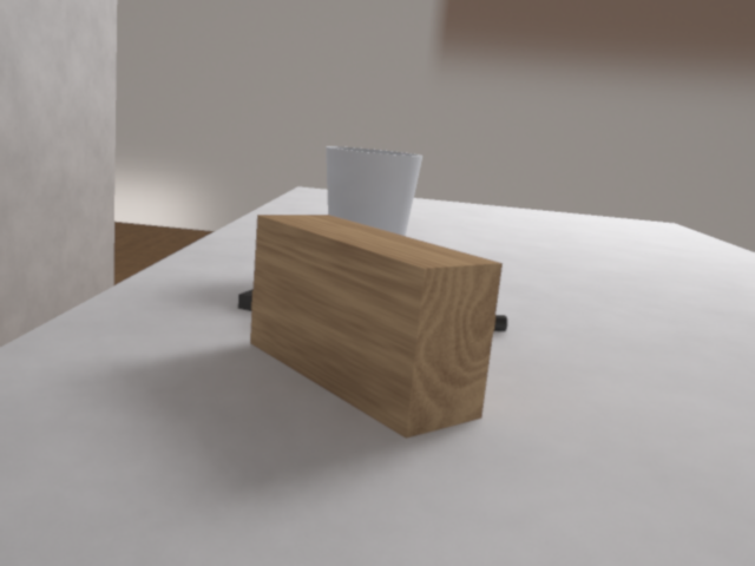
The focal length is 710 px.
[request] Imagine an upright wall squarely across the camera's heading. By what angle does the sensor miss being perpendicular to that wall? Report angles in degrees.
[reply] 77
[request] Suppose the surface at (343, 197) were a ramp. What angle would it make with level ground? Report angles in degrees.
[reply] 84
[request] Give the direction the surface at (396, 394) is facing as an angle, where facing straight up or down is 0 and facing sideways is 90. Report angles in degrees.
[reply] 90
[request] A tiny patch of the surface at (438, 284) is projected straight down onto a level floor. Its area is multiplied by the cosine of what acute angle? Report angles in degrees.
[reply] 90
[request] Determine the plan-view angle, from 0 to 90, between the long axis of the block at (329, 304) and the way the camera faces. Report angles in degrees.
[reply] 39
